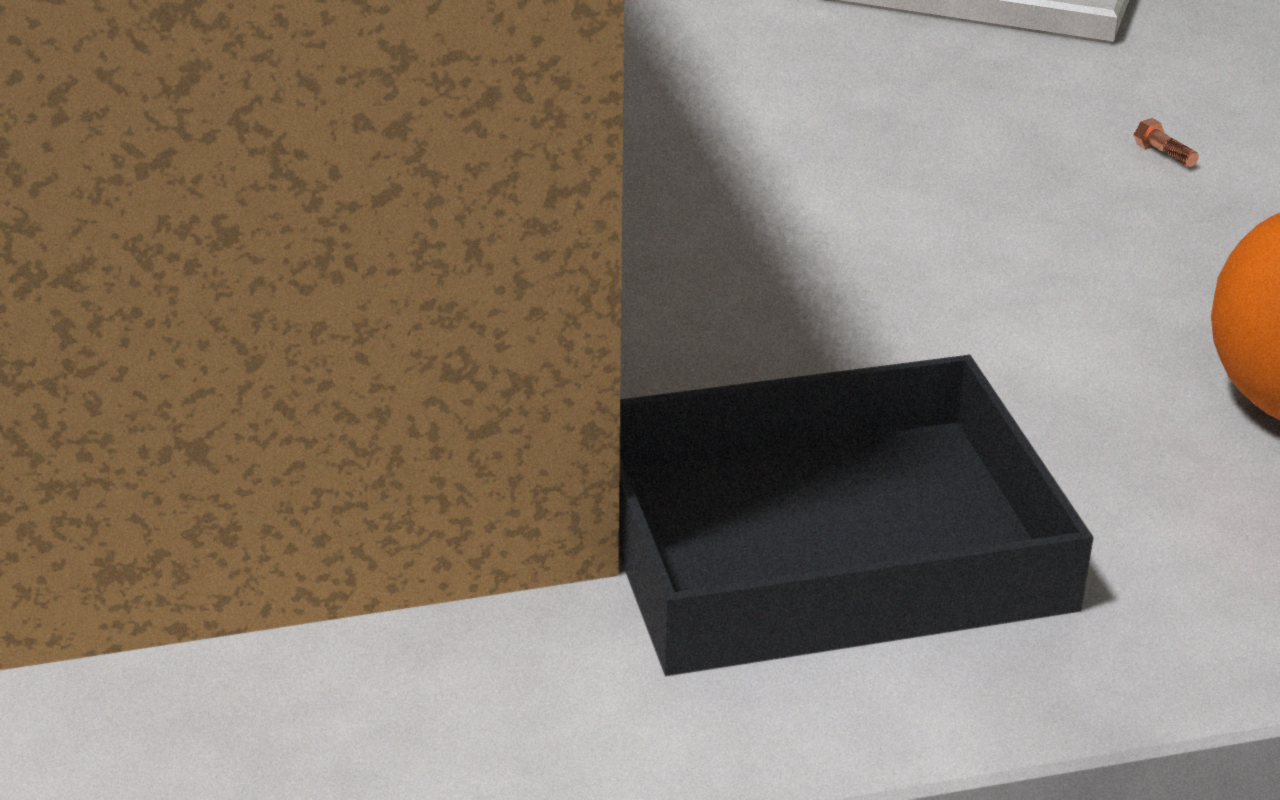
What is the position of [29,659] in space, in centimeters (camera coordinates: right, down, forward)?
(-15.1, 6.4, 53.0)

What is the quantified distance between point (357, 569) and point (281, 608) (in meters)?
0.02

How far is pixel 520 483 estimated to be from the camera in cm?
53.8

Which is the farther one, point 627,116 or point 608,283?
point 627,116

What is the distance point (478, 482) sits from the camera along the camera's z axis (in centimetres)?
53.5

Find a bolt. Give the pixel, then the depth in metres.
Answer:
(1163, 142), 0.755 metres

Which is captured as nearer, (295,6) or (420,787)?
(295,6)

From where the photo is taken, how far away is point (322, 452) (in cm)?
51.8

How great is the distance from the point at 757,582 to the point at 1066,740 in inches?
3.26

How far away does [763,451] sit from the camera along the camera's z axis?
1.985ft

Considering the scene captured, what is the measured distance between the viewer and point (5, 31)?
44.0cm

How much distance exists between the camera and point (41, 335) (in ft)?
1.58

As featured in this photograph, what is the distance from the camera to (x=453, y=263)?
0.50 m

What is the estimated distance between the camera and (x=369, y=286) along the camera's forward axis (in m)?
0.49

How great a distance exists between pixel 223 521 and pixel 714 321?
0.20 m

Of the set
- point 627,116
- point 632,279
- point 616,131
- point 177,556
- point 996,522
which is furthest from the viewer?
point 627,116

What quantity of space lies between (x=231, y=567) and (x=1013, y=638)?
19.7 centimetres

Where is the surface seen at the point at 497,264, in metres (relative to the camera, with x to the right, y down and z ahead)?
(-0.033, -0.032, 0.501)
